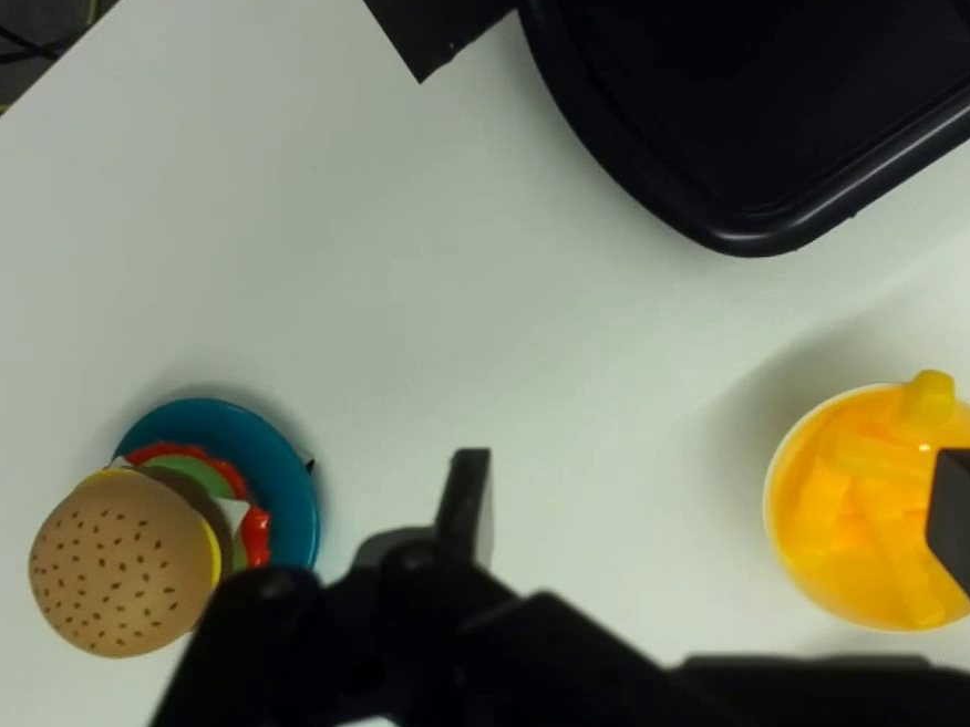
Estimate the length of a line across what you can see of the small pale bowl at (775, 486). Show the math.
Actual size ≈ 8.5 cm
Edges: (836, 614), (946, 374)
Size in pixels = √((946 - 836)² + (614 - 374)²) = 264 px
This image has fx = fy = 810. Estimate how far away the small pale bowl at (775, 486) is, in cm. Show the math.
Distance = focal length · actual size / size in pixels = 810 · 8.5 / 264 = 26.1 cm
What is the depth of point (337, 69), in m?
0.31
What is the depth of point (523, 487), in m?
0.32
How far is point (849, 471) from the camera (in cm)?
25.9
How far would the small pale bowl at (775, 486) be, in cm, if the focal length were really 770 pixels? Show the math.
Distance = focal length · actual size / size in pixels = 770 · 8.5 / 264 = 24.8 cm
